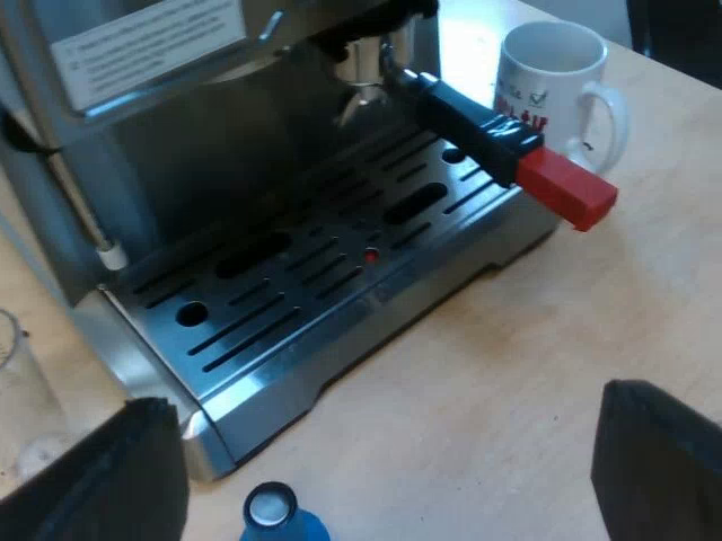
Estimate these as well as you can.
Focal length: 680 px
Quick one: the bright red block at (566, 187) nearer the lens than the espresso machine at (227, 135)? Yes or no?
Answer:
Yes.
How far is it from the point at (137, 69) over to the light wooden table at (542, 337)? In cm, please.
Answer:
31.7 centimetres.
How far away does the light wooden table at (542, 337) sit from the point where this was shot? In cm, please.
Answer:
46.3 centimetres.
